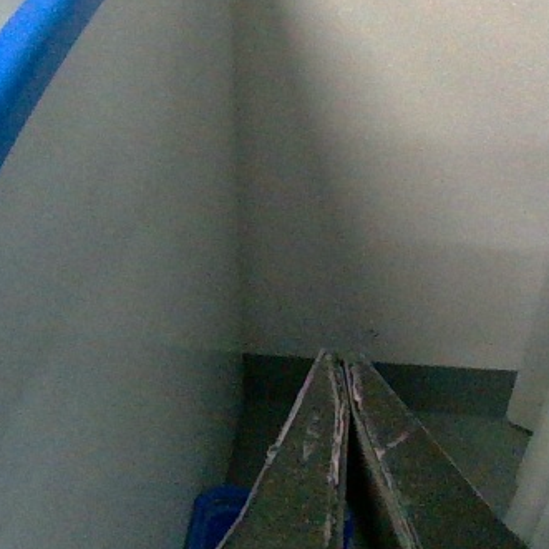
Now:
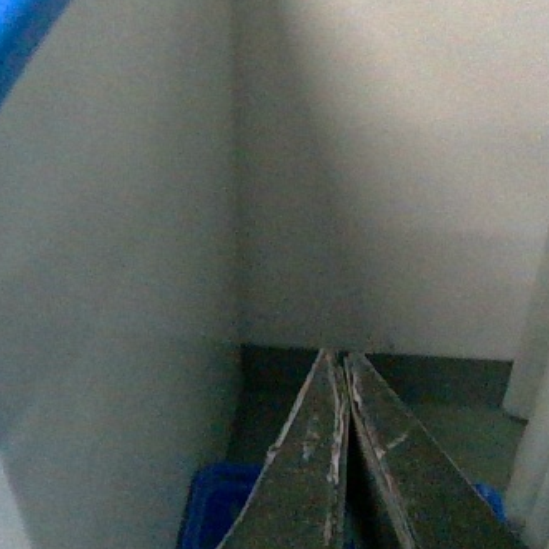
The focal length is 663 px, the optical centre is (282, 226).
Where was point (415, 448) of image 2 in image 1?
on the gripper
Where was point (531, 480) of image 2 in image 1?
[535, 494]
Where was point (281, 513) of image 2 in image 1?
on the gripper
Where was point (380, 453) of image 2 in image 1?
on the gripper
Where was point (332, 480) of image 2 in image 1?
on the gripper
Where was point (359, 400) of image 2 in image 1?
on the gripper
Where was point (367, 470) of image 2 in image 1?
on the gripper
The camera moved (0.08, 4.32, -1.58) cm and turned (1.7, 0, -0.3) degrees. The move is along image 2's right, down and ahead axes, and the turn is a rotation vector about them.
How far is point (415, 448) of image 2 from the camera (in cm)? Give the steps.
Same point in image 1: it moves with the camera, so can't triangulate
Estimated depth ≈ 7.6 cm
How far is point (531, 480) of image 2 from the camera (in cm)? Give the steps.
Same point in image 1: (535, 494)
Lens distortion: small
With the camera's turn undone = (535, 494) rotated by (-1.7, 0, 0.3) degrees = (537, 519)
Shift in y = 519 − 480 = 39 px
Pixels from centre = 519 − 226 = 293 px
Depth = (focal length × move down − pixels from centre × move ahead) / shift = (663 × 4.32 − 293 × (-1.58)) / 39 = (2864.16 − (-462.94)) / 39 = 3327.1 / 39 = 85.3 cm
